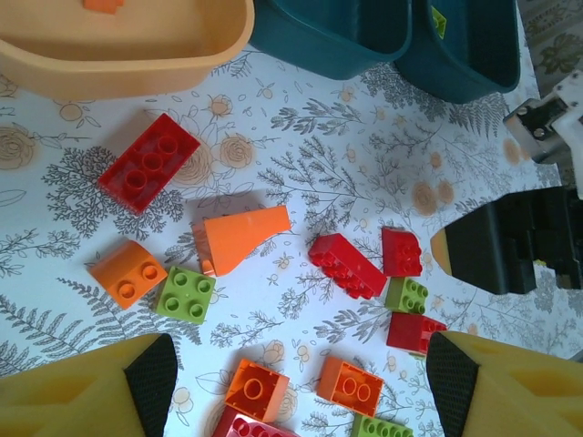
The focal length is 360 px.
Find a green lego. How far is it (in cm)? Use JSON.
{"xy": [187, 291], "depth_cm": 23.0}
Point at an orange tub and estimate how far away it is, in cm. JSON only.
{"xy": [64, 50], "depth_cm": 23.0}
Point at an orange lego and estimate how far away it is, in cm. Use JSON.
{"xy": [130, 272], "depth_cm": 20.6}
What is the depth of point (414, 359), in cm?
34.8
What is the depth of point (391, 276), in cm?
33.8
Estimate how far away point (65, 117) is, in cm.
22.7
